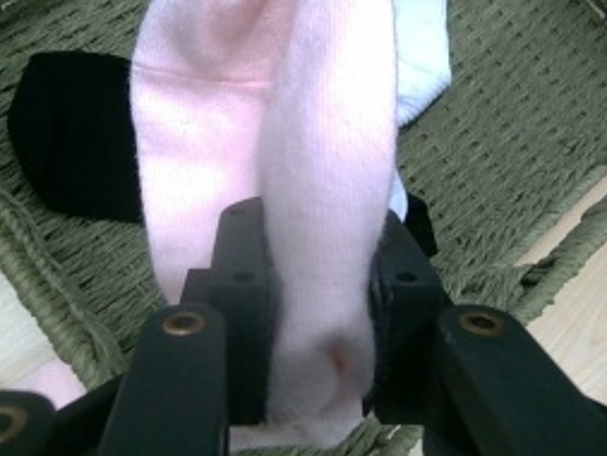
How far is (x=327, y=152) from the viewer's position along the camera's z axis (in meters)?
0.083

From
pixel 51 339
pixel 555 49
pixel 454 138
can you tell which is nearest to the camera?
pixel 51 339

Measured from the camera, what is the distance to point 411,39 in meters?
0.306

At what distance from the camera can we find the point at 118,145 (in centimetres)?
24.4

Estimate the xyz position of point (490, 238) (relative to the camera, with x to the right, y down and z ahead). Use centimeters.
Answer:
(9.5, 0.5, 27.7)

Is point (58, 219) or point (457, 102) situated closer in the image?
point (58, 219)

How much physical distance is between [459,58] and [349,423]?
0.282m

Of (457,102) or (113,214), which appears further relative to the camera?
(457,102)

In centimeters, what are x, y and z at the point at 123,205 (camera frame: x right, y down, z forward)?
(-8.8, -1.1, 24.6)

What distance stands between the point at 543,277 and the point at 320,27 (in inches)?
5.55

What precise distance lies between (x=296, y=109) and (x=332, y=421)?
0.057 metres

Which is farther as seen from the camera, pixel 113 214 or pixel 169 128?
pixel 113 214

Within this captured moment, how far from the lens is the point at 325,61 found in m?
0.087

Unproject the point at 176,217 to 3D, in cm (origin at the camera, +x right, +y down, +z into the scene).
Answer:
(-2.5, -0.2, 10.0)

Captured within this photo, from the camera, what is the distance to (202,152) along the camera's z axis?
4.01 inches

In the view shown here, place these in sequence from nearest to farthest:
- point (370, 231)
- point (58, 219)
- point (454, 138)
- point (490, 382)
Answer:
point (490, 382)
point (370, 231)
point (58, 219)
point (454, 138)

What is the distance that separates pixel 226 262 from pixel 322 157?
0.023 m

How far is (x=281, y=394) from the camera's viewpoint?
0.300 feet

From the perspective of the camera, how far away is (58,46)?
25.6cm

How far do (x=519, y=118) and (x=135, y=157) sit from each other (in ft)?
0.764

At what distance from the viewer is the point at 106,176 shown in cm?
24.3

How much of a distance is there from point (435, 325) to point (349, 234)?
0.018 meters

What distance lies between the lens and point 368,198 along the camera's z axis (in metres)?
0.084
